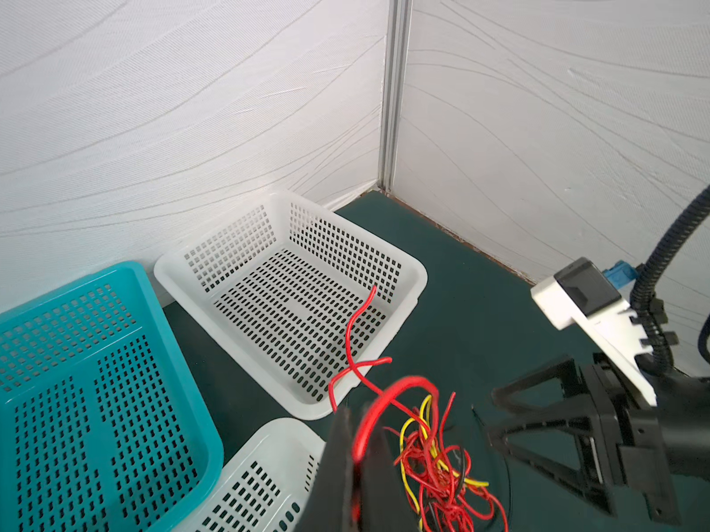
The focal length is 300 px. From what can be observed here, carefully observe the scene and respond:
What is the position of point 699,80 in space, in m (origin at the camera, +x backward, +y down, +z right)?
(-0.340, -0.200, 0.397)

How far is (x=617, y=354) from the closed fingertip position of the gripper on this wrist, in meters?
0.210

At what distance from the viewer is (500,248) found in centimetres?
65.1

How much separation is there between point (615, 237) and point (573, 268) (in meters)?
0.376

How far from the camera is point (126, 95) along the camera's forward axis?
0.351 m

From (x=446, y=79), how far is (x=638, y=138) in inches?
12.31

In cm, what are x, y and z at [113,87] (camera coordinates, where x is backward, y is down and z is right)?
(-34.0, -19.7, -28.4)

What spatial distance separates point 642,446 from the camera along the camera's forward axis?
181mm

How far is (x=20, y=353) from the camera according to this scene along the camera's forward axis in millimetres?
403

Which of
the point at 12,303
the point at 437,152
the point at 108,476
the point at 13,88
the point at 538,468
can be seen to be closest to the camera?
the point at 538,468

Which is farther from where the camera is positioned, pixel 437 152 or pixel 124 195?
pixel 437 152

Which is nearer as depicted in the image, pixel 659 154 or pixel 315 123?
pixel 659 154

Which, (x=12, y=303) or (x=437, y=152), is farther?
(x=437, y=152)

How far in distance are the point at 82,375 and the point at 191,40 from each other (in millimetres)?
467

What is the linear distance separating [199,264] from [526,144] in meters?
0.588

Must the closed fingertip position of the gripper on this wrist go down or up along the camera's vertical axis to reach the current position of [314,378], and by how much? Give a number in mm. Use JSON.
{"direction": "down", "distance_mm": 105}

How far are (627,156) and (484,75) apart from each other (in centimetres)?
24.6

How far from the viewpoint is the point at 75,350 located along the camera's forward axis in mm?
443

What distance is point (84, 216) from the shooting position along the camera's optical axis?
389 mm

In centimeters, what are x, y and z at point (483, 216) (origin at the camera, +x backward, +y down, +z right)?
(-64.3, -10.1, 27.5)

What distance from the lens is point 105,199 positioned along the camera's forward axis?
1.295 feet

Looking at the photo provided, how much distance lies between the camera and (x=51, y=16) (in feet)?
0.921

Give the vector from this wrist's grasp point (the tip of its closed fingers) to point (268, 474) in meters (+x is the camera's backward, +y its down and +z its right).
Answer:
(-0.221, 0.155, -0.088)

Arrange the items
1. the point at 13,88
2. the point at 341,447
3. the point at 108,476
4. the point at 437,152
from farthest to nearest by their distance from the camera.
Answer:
the point at 437,152
the point at 108,476
the point at 13,88
the point at 341,447

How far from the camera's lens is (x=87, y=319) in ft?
1.438

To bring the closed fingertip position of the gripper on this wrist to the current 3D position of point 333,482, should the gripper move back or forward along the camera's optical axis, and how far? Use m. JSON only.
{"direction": "back", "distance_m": 0.027}

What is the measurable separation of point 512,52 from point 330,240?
0.407 metres
